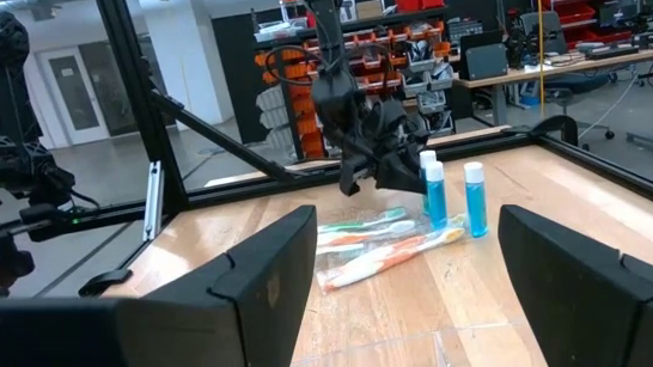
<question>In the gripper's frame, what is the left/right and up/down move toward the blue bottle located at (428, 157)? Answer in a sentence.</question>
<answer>The sideways and vertical offset from the gripper's axis to the blue bottle located at (428, 157) is 6.5 cm to the right and 12.7 cm down.</answer>
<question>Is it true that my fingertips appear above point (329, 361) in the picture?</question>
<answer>Yep.</answer>
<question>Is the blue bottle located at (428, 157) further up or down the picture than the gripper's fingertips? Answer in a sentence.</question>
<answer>The blue bottle located at (428, 157) is further up in the picture.</answer>
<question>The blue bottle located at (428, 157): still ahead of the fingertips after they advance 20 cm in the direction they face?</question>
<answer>yep</answer>
